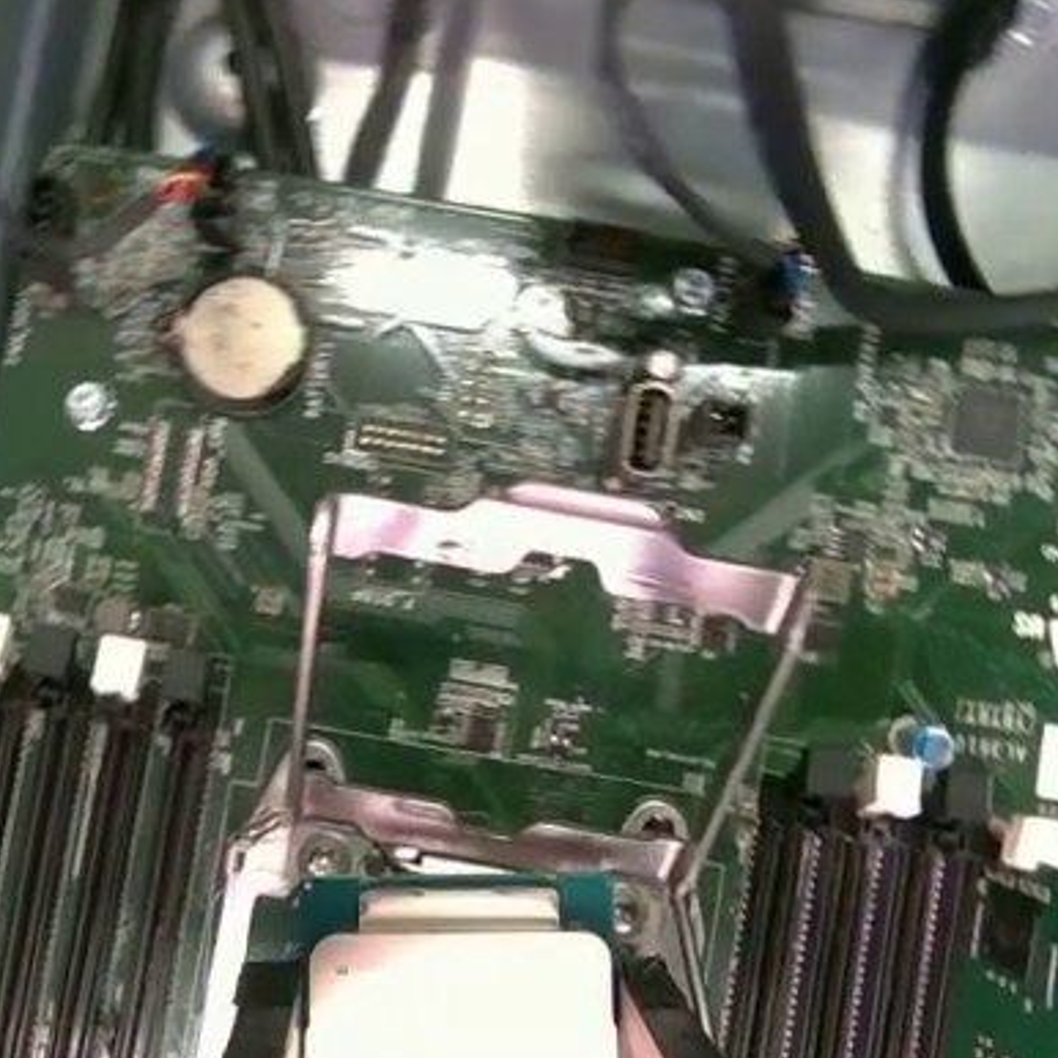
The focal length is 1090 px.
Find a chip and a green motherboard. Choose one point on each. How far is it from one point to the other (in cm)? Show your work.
Chip: at (990, 415), depth ≈ 17.8 cm
Green motherboard: at (946, 483), depth ≈ 17.8 cm
Gap in the image plane ≈ 1.4 cm
Depth gap = 17.8 - 17.8 = 0.0 cm
Total distance = √(gap in the image plane² + depth gap²) = √(1.4² + 0.0²) = 1.4 cm
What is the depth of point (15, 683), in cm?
16.9
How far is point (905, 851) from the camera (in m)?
0.17
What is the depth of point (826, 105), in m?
0.20
